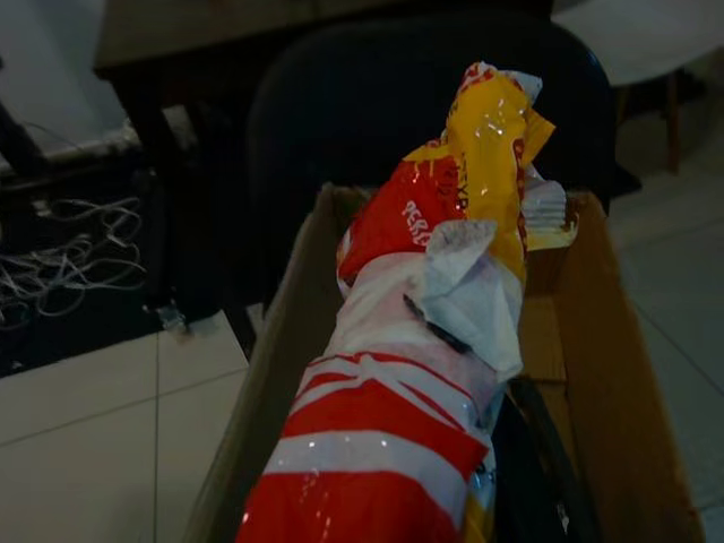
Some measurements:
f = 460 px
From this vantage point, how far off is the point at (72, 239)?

around 1.324 meters

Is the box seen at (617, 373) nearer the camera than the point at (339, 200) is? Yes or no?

yes

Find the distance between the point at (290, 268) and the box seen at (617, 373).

around 0.301 meters

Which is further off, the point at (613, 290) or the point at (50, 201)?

the point at (50, 201)

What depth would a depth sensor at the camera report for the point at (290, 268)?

around 0.436 meters

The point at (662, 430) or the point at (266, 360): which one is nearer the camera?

the point at (662, 430)

